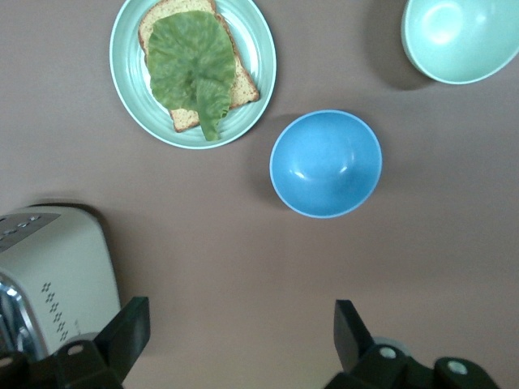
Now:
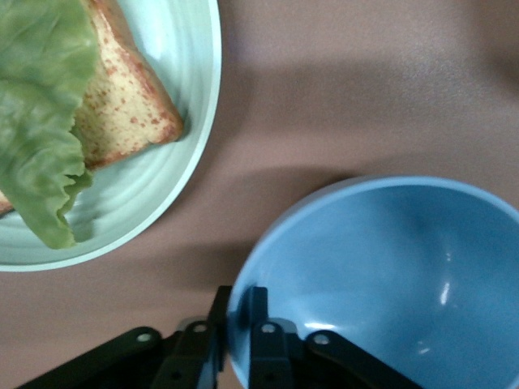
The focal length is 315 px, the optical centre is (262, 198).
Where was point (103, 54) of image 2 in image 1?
[236, 70]
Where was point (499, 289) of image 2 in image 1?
[372, 155]
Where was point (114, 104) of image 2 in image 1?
[238, 87]
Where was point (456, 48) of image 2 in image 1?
[362, 67]
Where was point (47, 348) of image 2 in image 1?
[189, 195]
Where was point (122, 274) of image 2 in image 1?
[226, 159]
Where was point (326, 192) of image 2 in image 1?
[309, 117]
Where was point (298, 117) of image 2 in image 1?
[301, 93]
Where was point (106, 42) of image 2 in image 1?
[238, 66]
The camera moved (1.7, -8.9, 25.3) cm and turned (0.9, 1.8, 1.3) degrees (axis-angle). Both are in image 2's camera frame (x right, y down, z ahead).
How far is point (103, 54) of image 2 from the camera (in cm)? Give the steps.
Same point in image 1: (236, 70)
Lens distortion: small
Corrected for the turn = (236, 70) rotated by (-0.9, -1.8, -1.3) degrees = (223, 76)
Shift in x = 223 - 103 = 120 px
Pixels from centre = 223 - 262 = -39 px
Depth = (focal length * move right - pixels from centre * move ahead) / shift = (315 * 1.7 - (-39) * 25.3) / 120 = (535.5 - (-986.7)) / 120 = 1522.2 / 120 = 12.7 cm
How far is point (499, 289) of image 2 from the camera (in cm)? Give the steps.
Same point in image 1: (372, 155)
Lens distortion: small
Corrected for the turn = (372, 155) rotated by (-0.9, -1.8, -1.3) degrees = (360, 158)
Shift in x = 360 - 499 = -139 px
Pixels from centre = 360 - 262 = 98 px
Depth = (focal length * move right - pixels from centre * move ahead) / shift = (315 * 1.7 - 98 * 25.3) / (-139) = (535.5 - 2479.4) / (-139) = -1943.9 / (-139) = 14.0 cm
